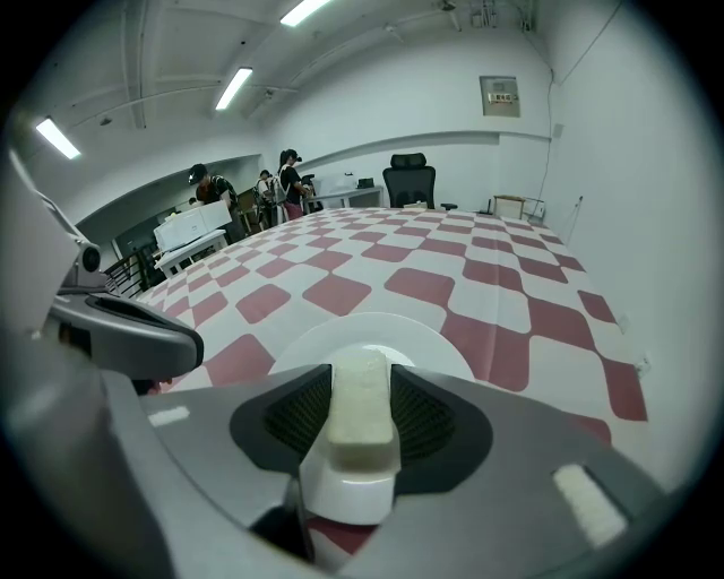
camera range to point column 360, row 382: 9 cm.
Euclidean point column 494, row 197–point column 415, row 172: 105 cm.
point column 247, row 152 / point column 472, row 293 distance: 529 cm.
